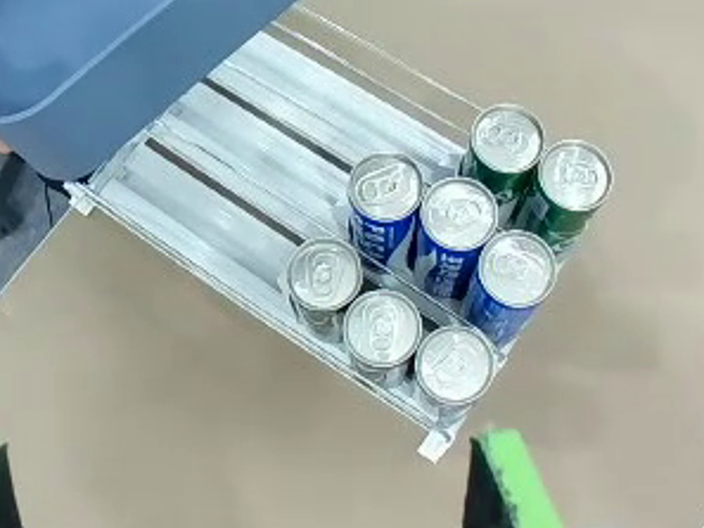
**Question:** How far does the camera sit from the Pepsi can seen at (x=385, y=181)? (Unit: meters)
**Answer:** Close to 0.568 meters.

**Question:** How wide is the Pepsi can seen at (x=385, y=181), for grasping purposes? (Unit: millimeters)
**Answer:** 44 millimeters wide.

